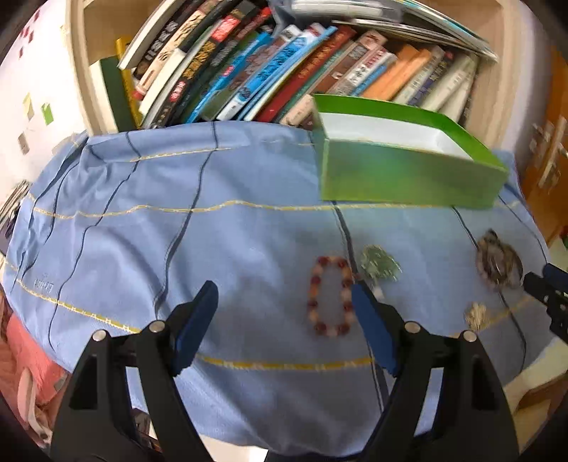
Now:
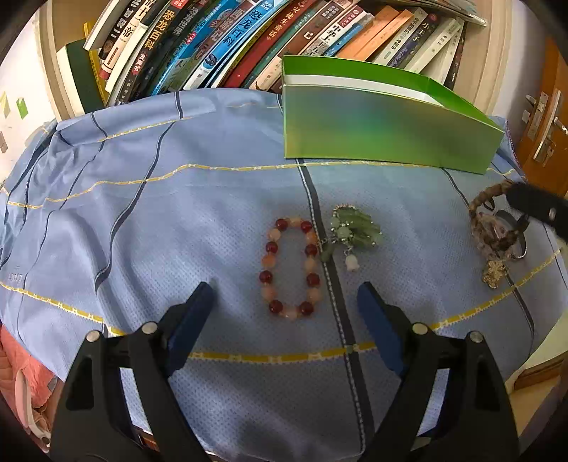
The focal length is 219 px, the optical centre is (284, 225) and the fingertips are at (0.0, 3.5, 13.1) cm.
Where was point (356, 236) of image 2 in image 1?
[381, 272]
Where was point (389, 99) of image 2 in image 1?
[410, 153]
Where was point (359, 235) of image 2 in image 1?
[383, 270]
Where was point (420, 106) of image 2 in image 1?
[435, 157]
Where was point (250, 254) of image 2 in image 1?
[298, 285]
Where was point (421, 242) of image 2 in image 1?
[433, 277]
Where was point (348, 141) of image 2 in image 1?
[375, 188]
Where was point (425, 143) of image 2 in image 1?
[439, 188]
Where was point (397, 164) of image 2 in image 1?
[415, 206]
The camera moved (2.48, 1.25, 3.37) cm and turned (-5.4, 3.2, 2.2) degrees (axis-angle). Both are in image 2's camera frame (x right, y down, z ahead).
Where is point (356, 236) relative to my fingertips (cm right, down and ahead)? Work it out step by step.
Match in image 1: (381, 272)
Lens distortion: too large to triangulate
Depth ≈ 13.6 cm
Right of the camera ≈ 4.7 cm
Down from the camera ≈ 0.7 cm
Offset = (right, down, depth) - fingertips = (4.7, 0.7, 13.6) - (0.0, 3.5, 13.1) = (4.7, -2.8, 0.5) cm
Between the fingers? no
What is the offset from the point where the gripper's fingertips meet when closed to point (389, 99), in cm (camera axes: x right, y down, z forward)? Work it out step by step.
Match in image 1: (410, 153)
Lens distortion: too large to triangulate
Depth ≈ 14.5 cm
Right of the camera ≈ 8.8 cm
Down from the camera ≈ -10.6 cm
Offset = (right, down, depth) - fingertips = (8.8, -10.6, 14.5) - (0.0, 3.5, 13.1) = (8.8, -14.1, 1.4) cm
Between the fingers? no
